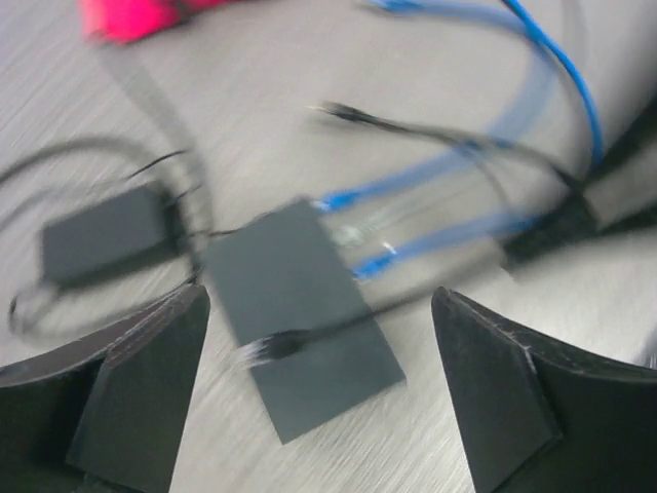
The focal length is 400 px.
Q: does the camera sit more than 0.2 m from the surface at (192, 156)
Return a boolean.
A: true
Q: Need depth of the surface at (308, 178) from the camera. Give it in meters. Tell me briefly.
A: 0.347 m, roughly.
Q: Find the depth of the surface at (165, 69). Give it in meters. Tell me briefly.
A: It's roughly 0.388 m from the lens.
